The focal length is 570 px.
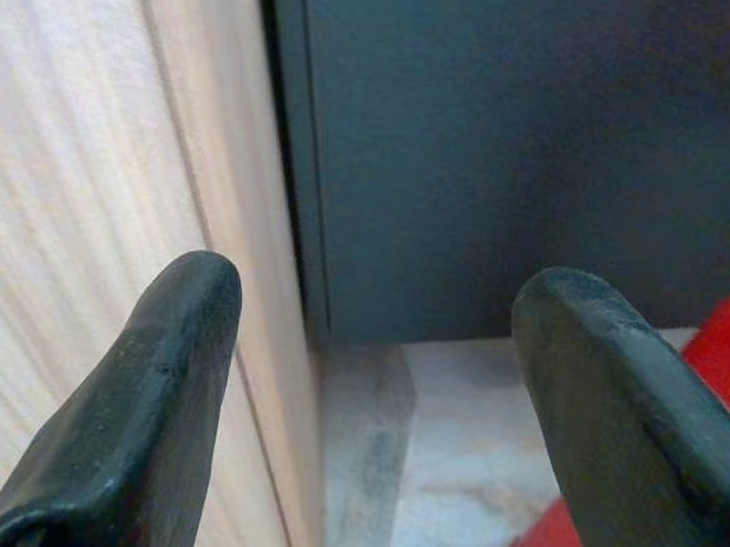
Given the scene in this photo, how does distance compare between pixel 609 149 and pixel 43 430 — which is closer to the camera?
pixel 43 430

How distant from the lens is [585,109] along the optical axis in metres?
0.38

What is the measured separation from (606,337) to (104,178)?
6.98 inches

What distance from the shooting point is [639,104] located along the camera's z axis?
379 mm

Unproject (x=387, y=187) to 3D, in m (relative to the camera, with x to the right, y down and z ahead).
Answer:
(0.016, -0.063, 0.410)

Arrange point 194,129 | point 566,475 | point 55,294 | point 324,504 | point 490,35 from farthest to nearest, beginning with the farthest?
point 324,504, point 490,35, point 55,294, point 194,129, point 566,475

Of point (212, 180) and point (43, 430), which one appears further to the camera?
point (212, 180)

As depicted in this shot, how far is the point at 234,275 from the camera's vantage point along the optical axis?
0.338ft

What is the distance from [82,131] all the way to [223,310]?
12.6cm

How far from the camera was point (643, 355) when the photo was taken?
0.07 m

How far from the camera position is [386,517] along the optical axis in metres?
0.63

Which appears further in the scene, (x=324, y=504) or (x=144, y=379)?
(x=324, y=504)

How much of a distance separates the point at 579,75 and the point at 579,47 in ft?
0.06

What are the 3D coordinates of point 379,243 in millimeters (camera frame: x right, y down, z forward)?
(11, -24, 447)

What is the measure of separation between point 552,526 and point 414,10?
1.452ft

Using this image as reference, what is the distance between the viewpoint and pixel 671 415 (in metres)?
0.06

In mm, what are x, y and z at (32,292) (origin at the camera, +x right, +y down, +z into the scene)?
(-141, 8, 230)

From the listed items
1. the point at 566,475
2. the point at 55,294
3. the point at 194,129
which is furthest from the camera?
the point at 55,294

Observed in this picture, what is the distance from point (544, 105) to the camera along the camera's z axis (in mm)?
375

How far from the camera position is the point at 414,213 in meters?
0.43

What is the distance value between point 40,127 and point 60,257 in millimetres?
58

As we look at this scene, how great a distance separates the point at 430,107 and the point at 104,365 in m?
0.33

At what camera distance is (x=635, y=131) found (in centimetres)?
39.3
